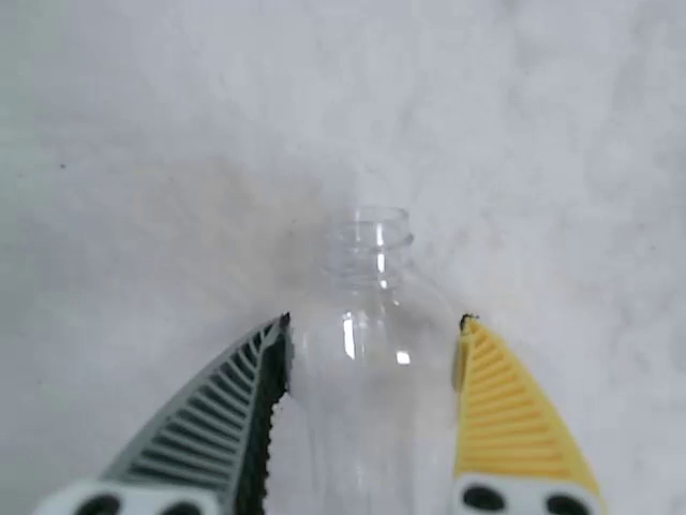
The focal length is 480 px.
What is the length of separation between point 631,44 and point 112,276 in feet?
0.483

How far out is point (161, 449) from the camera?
0.081 m

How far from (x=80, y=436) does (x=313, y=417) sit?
71mm

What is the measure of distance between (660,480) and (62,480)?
0.185 metres

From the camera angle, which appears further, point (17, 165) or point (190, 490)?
point (17, 165)

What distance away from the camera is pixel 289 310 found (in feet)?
0.449

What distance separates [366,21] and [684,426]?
0.146 metres

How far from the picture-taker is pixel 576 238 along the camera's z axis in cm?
12.9

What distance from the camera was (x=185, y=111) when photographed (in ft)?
0.407

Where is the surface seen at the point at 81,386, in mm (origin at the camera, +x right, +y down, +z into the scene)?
(-78, 38, 144)

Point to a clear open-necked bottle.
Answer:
(370,366)

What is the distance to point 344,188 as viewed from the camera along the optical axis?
128mm

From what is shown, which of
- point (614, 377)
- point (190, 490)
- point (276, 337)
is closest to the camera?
point (190, 490)

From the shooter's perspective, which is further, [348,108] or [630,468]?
[630,468]

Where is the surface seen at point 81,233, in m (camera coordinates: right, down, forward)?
(-0.072, -0.007, 0.133)

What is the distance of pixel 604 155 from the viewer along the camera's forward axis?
4.87 inches

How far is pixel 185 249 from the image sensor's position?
0.438ft

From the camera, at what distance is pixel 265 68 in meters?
0.121
